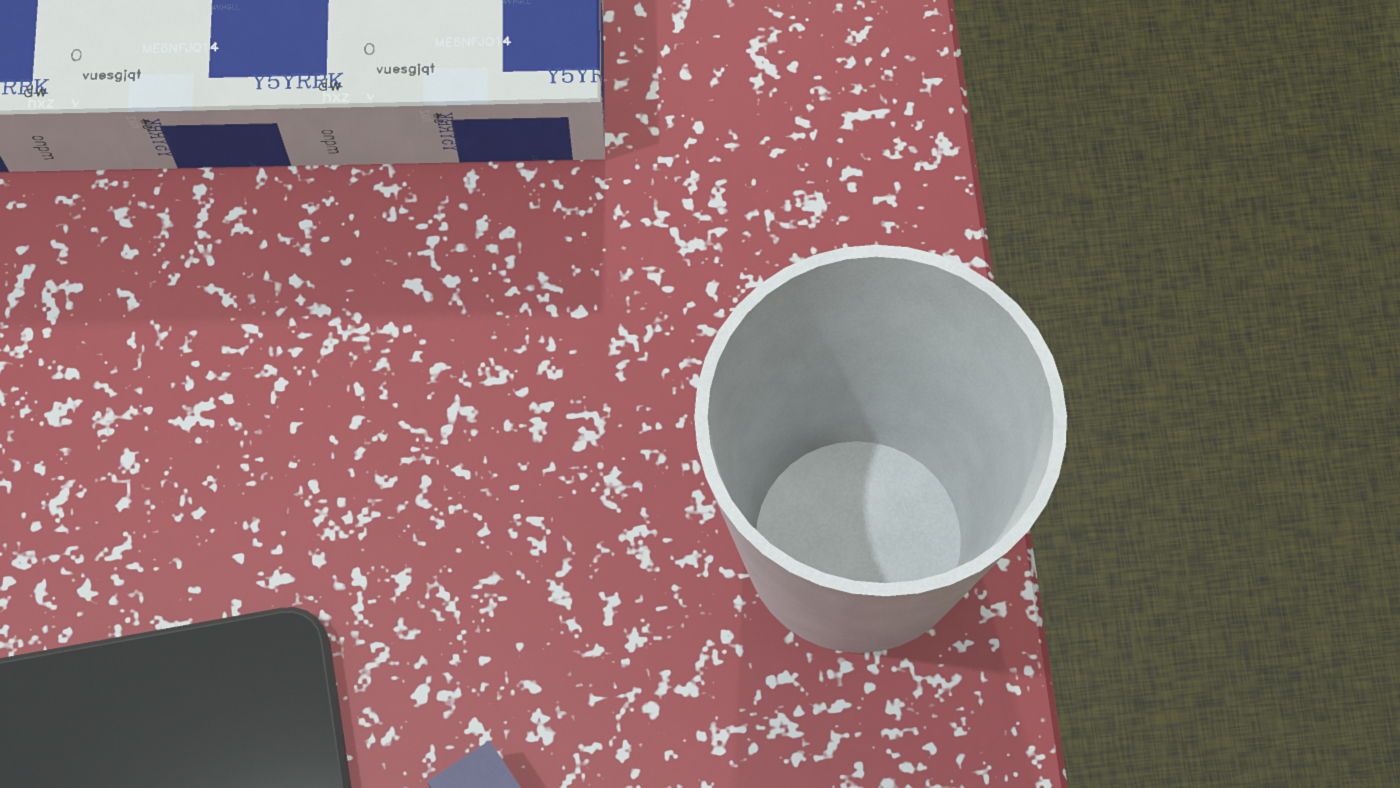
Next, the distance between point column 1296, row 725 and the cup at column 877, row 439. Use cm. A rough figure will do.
99 cm
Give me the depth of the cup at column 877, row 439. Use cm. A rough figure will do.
73 cm
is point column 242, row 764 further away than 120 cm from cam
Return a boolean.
False
